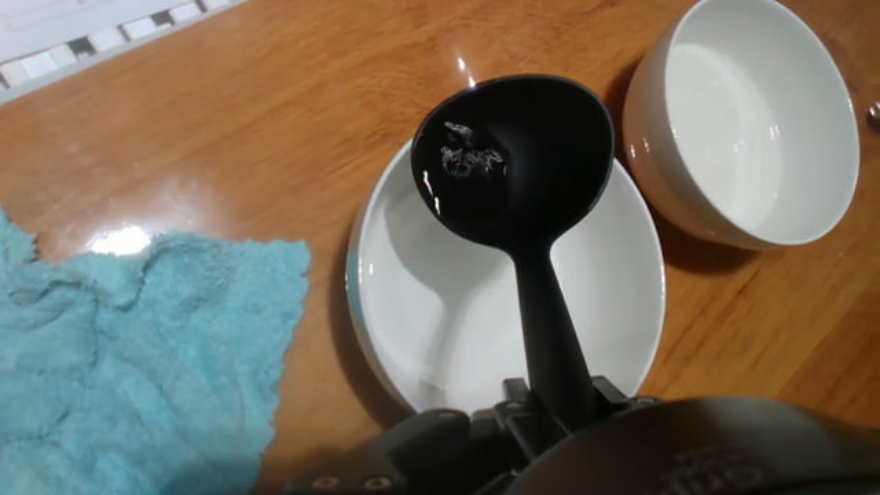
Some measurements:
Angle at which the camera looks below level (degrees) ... 65
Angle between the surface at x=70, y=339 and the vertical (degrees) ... 70
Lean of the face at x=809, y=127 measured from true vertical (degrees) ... 12
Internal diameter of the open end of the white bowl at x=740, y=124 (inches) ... 7
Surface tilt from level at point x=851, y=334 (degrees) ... 0
